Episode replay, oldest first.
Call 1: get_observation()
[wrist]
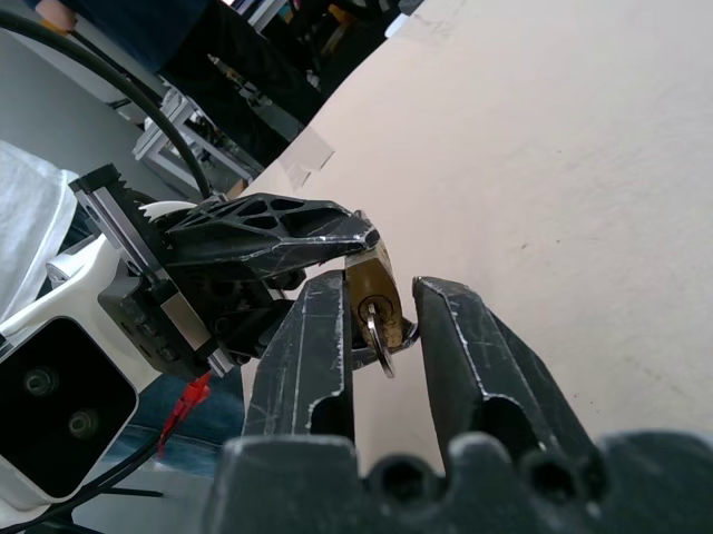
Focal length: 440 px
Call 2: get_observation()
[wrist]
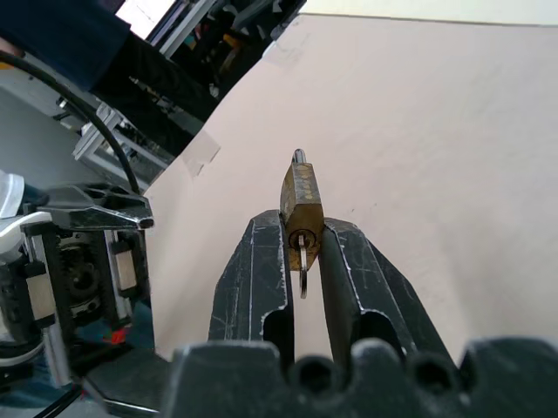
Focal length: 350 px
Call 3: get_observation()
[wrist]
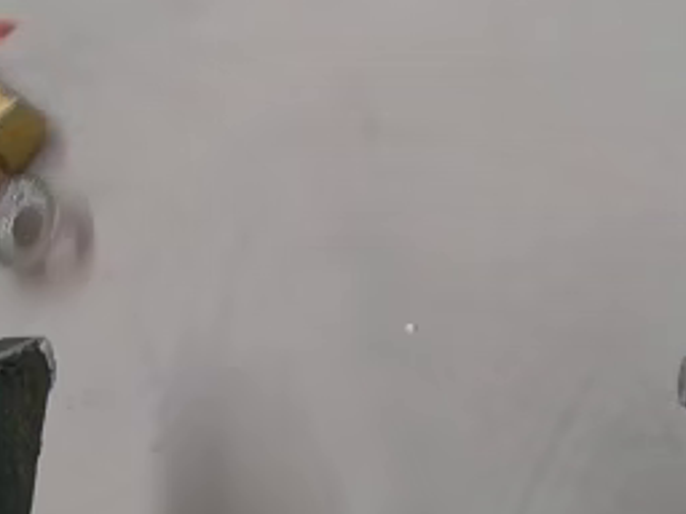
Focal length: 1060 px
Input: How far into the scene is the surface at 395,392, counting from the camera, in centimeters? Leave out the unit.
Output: 12.5
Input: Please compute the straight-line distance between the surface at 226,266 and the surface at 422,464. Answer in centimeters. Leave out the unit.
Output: 3.7
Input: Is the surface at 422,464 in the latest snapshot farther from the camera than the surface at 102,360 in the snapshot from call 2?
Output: No
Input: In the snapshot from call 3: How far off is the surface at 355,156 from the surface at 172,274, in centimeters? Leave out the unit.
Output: 2.9
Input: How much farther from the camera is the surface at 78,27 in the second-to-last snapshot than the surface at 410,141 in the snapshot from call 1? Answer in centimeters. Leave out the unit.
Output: 81.1
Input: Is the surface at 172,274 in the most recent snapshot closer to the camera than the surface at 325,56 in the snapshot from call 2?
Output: Yes
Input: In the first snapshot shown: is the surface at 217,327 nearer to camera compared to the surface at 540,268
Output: Yes
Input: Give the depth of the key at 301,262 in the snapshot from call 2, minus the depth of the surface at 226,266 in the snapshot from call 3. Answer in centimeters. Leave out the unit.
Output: -4.2
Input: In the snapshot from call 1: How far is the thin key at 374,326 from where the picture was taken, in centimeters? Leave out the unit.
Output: 10.5
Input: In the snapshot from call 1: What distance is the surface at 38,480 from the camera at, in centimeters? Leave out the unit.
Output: 11.8
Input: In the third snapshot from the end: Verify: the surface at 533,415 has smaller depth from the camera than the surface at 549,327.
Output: Yes
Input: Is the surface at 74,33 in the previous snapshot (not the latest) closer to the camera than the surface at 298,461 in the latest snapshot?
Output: No
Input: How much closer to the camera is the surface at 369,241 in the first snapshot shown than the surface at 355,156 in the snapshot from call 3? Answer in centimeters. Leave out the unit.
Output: 3.6
